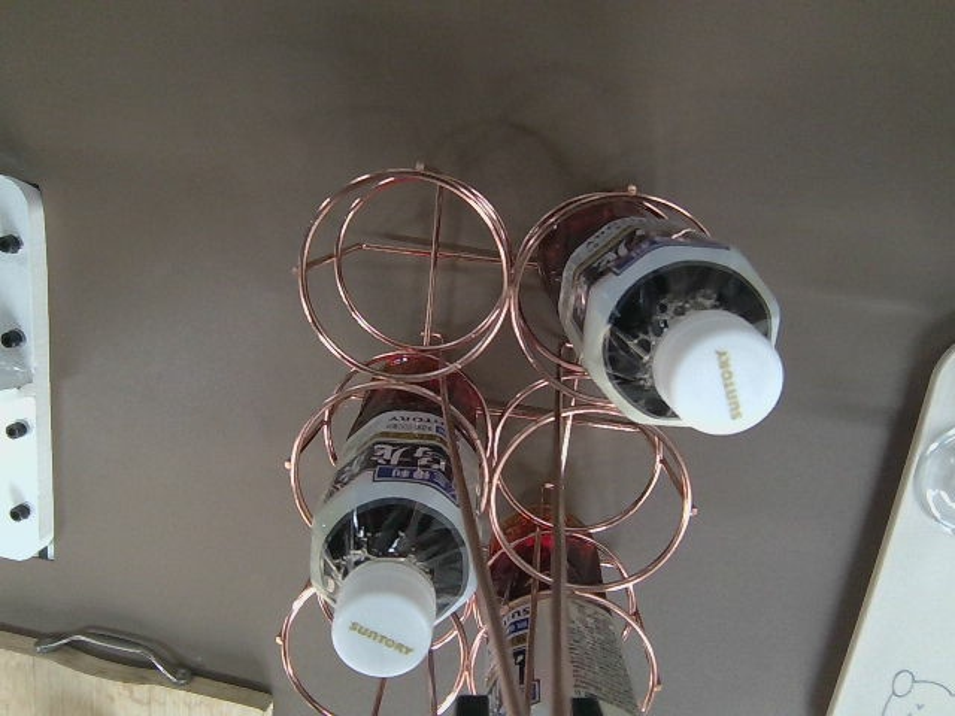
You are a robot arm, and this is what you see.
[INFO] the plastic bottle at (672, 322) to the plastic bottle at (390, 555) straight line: 11.2 cm.
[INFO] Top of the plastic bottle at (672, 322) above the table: 21.4 cm.
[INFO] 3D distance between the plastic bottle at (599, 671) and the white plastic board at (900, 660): 24.2 cm.
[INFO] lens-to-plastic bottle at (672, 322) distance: 19.8 cm.
